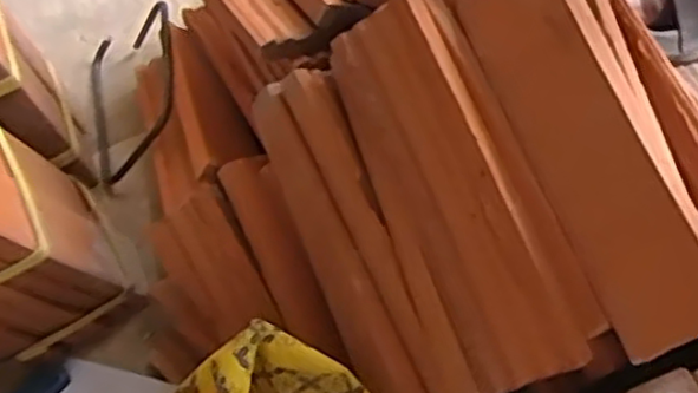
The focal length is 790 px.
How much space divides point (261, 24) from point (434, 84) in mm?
139

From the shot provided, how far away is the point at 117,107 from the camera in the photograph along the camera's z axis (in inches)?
32.61

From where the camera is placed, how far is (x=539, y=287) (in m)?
0.431

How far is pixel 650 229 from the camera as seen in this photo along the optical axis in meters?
0.404

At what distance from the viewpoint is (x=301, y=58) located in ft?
1.762

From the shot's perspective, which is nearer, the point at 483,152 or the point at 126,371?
the point at 483,152

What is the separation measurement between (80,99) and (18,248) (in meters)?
0.319

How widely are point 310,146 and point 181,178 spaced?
208 mm

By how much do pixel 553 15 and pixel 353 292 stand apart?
0.205m

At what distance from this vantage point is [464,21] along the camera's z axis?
469mm

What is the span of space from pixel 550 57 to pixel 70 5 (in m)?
0.643

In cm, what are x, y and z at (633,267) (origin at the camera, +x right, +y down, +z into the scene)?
(14.9, 3.7, 40.7)

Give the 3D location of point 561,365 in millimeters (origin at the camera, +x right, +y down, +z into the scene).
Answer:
(114, 90, 423)

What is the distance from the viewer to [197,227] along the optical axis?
605mm

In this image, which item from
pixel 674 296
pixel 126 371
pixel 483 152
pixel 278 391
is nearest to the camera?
pixel 674 296

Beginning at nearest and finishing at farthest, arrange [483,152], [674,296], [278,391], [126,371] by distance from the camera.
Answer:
[674,296] < [483,152] < [278,391] < [126,371]

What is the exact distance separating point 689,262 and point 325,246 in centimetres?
22.2

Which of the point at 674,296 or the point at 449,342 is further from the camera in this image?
the point at 449,342

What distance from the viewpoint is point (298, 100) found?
1.684ft

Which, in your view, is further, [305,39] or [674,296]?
[305,39]

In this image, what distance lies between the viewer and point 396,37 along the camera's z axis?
46.2 centimetres

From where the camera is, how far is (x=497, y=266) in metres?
0.443

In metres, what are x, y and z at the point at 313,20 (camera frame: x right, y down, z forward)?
(-0.023, -0.118, 0.527)
